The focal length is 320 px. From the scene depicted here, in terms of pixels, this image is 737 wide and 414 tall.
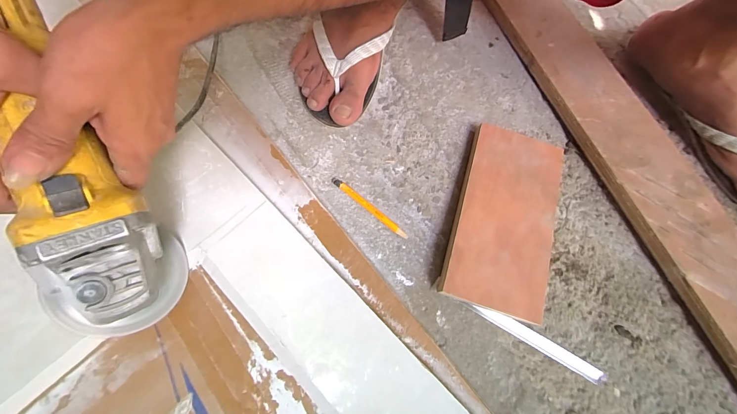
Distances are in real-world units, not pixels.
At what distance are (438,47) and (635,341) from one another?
1.320ft

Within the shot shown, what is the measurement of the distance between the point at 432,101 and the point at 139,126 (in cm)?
30.7

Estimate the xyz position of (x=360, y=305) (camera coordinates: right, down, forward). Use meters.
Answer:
(-0.007, 0.092, 0.302)

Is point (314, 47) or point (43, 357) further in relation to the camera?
point (314, 47)

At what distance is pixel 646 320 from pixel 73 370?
55.3 centimetres

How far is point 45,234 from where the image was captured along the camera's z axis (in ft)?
0.64

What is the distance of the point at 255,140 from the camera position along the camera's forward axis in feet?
1.22

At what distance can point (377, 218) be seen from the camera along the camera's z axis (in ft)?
1.18

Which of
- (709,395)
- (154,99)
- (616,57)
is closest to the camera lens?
(154,99)

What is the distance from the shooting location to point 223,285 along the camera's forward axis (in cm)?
30.7

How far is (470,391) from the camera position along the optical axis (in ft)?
0.96

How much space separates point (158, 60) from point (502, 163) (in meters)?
0.32

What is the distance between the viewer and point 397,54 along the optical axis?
1.370ft

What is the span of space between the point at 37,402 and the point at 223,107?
1.076 feet

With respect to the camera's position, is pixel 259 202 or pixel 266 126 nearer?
pixel 259 202

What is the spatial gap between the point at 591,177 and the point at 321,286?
0.34 m

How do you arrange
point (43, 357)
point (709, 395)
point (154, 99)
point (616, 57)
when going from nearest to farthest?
point (154, 99)
point (43, 357)
point (709, 395)
point (616, 57)

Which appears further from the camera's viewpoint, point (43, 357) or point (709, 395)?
point (709, 395)

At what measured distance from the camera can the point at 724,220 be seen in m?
0.34

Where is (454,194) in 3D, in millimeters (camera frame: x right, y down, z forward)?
(98, -14, 366)

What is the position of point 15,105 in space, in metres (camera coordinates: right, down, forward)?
(-0.219, -0.063, 0.199)

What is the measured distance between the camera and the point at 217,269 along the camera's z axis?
1.017ft

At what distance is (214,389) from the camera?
286 millimetres
